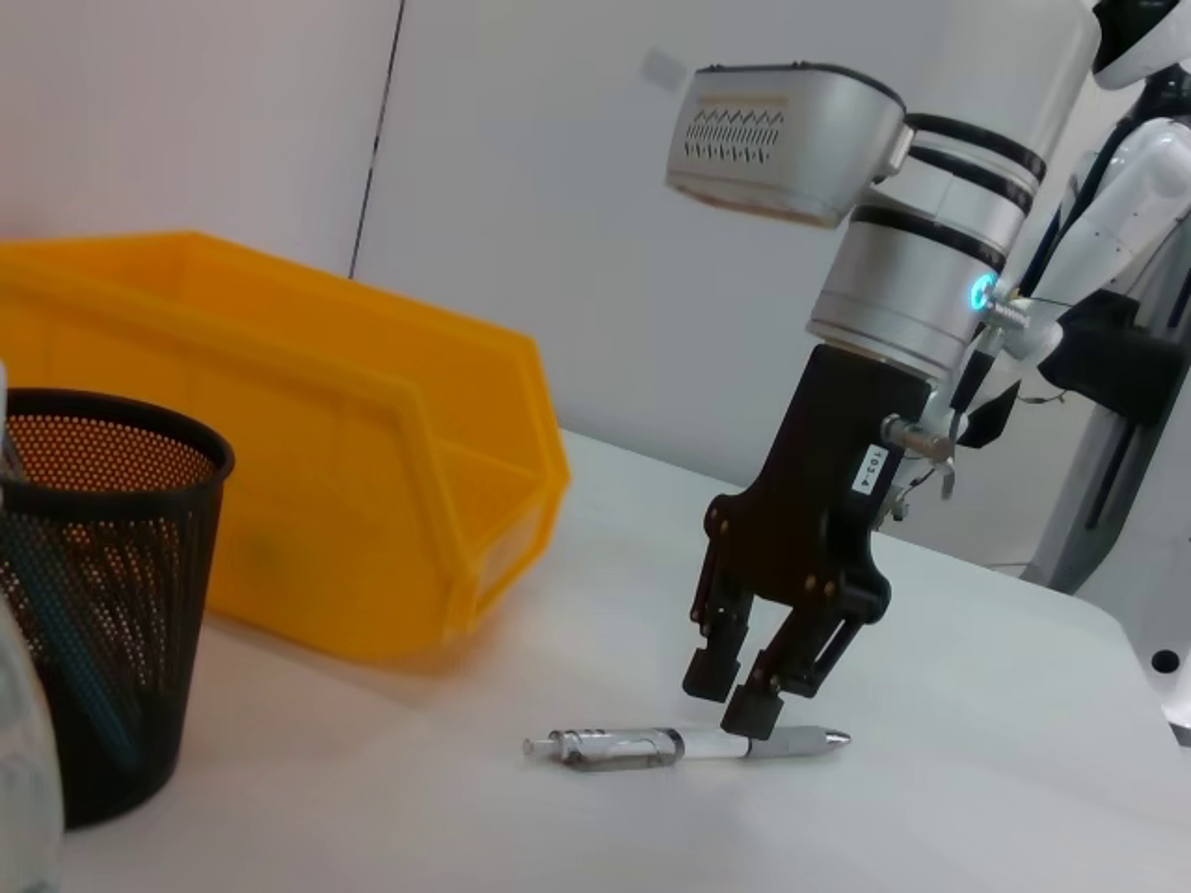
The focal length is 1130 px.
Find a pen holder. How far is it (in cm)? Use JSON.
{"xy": [93, 616], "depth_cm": 29.0}
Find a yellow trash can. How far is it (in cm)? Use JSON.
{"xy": [374, 467], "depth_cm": 40.0}
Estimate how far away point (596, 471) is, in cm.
74.6
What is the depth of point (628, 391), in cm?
84.2
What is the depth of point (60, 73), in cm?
52.8
